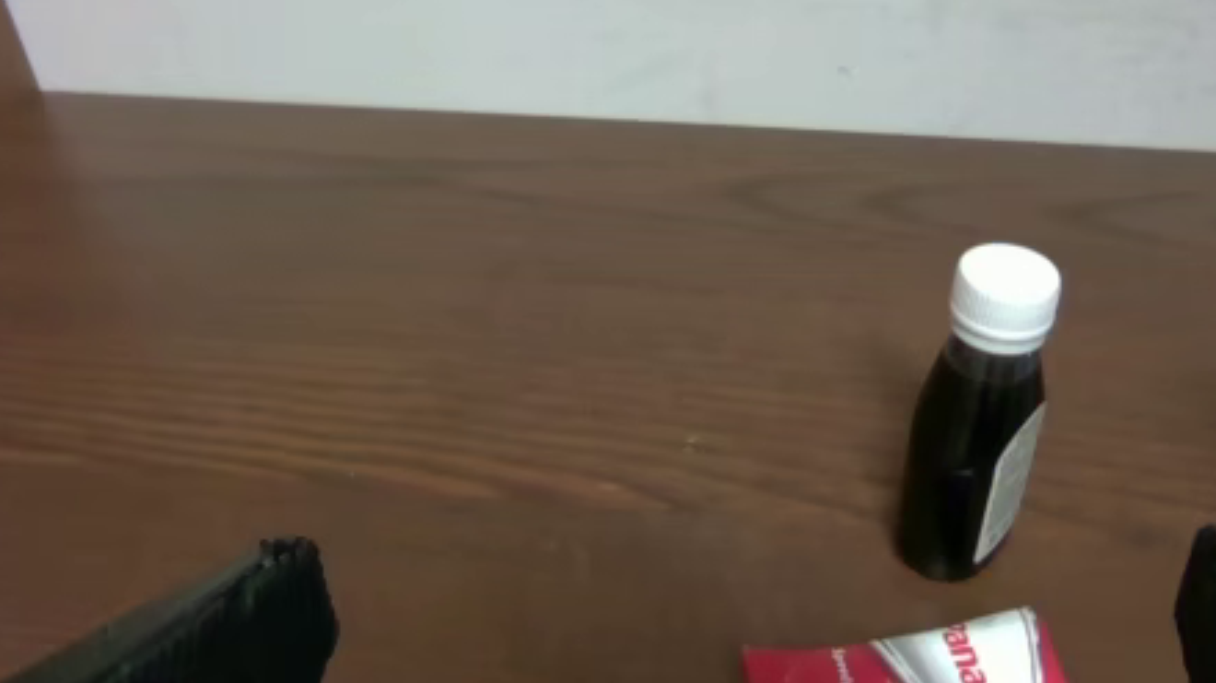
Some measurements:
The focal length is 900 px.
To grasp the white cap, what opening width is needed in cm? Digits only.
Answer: 2.8
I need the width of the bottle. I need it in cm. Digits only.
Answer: 3.8
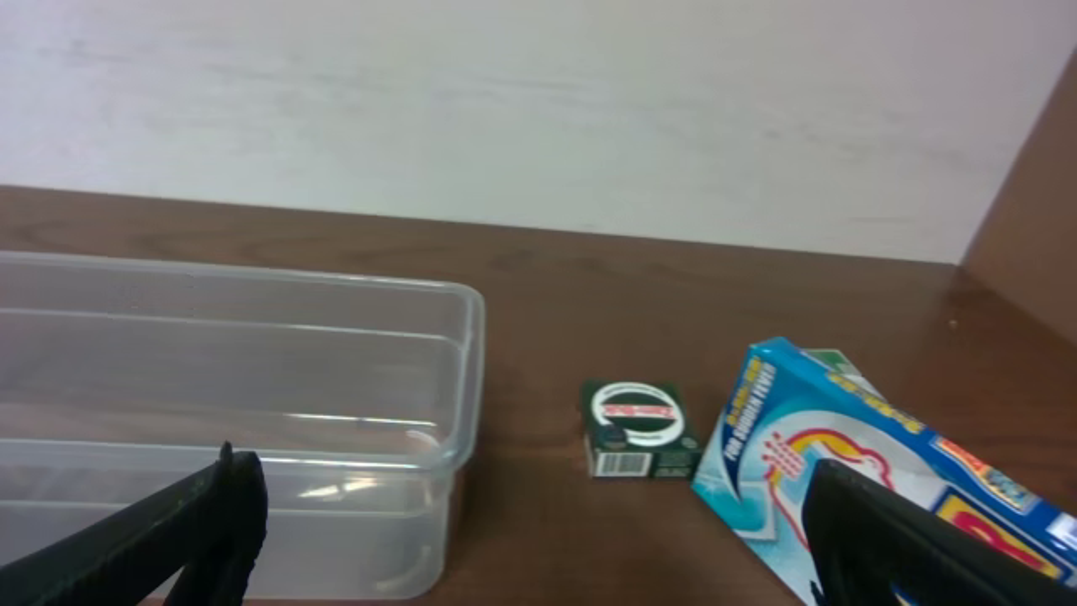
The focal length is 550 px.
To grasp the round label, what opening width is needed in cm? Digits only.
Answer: 5.5
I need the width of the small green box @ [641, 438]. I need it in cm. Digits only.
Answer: 6.2
